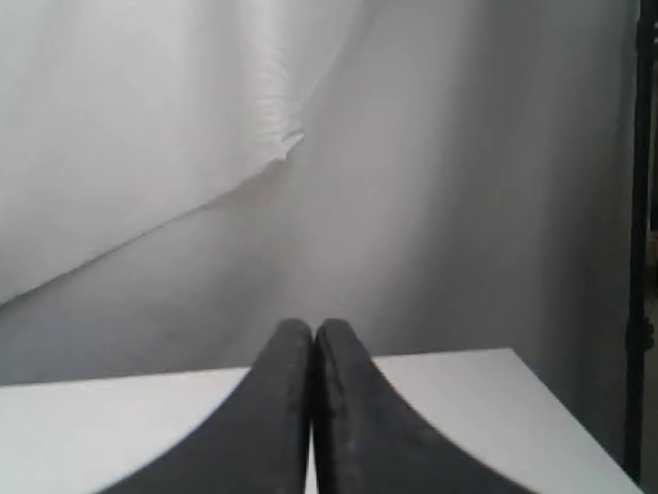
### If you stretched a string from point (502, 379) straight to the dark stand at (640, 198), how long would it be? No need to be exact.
0.45m

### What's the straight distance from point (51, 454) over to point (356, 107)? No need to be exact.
0.58m

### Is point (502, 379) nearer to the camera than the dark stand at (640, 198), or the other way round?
point (502, 379)

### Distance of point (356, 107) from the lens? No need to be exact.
0.88m

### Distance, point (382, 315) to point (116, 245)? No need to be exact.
0.41m

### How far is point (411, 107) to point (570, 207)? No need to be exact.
0.30m

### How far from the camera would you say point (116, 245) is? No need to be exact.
0.89m

